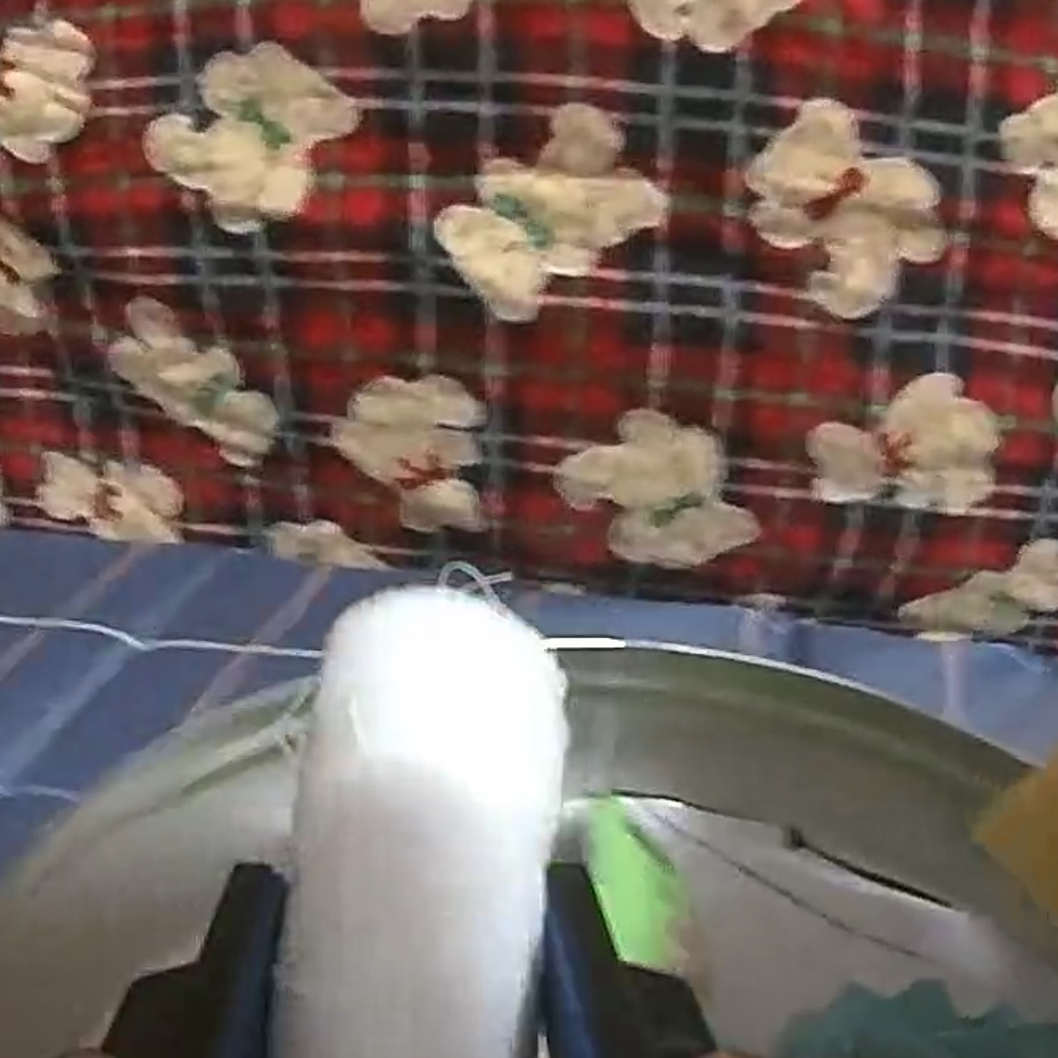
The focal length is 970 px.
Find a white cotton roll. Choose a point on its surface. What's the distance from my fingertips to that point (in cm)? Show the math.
Where the fingertips would meet: pixel (406, 903), depth ≈ 13.1 cm
White cotton roll: pixel (439, 727), depth ≈ 11.4 cm
Forward = object depth − fingertip depth = 11.4 − 13.1 = -1.7 cm
Right of the fingertips ≈ 0.4 cm
Down from the fingertips ≈ -2.6 cm
Distance = √(forward² + right² + down²) = √((-1.7)² + 0.4² + (-2.6)²) = 3.1 cm
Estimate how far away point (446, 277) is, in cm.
32.7
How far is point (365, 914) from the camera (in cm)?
10.1
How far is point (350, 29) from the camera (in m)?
0.281
